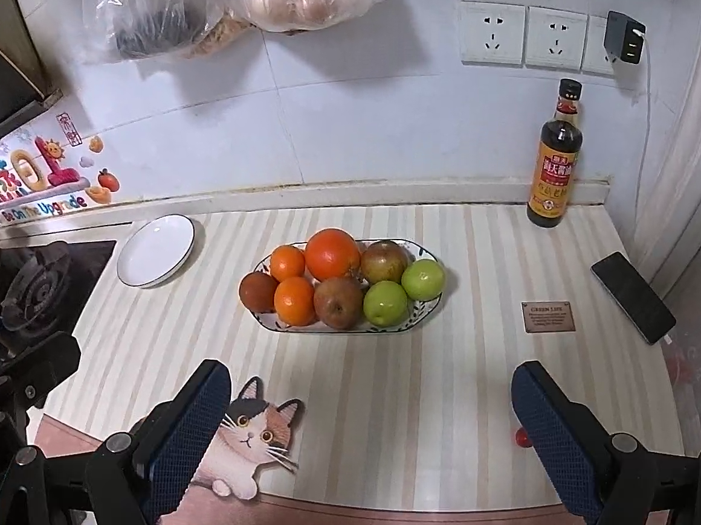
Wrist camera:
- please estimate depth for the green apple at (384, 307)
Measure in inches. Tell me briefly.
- 17.7 inches.
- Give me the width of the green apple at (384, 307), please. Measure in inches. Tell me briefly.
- Maybe 2.1 inches.
